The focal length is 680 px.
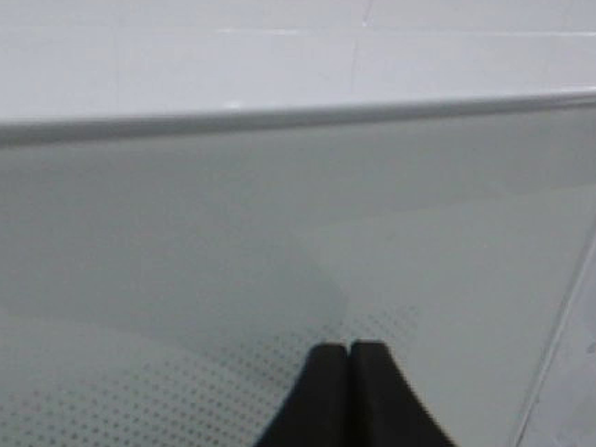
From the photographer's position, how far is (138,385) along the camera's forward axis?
0.364ft

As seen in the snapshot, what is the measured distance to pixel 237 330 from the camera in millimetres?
114

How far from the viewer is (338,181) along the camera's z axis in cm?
10.9

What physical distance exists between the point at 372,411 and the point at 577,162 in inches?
2.82

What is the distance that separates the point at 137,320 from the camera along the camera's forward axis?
105mm

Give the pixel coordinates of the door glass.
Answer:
(255, 233)

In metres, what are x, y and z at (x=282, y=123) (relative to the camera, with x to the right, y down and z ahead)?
(-0.002, -0.014, 0.099)

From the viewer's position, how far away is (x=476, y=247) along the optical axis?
132mm

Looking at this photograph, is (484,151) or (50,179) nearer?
(50,179)

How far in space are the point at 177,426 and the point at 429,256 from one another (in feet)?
0.176

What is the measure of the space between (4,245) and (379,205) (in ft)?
0.186

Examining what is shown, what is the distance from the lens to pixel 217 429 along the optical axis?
0.123m

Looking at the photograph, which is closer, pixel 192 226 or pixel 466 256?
pixel 192 226

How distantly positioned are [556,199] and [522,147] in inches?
0.75

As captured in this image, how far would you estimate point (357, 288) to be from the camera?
0.122 meters

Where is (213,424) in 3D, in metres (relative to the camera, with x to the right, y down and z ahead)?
(-0.015, 0.035, 0.122)

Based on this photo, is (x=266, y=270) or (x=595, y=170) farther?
(x=595, y=170)

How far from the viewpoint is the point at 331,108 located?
10.2 cm
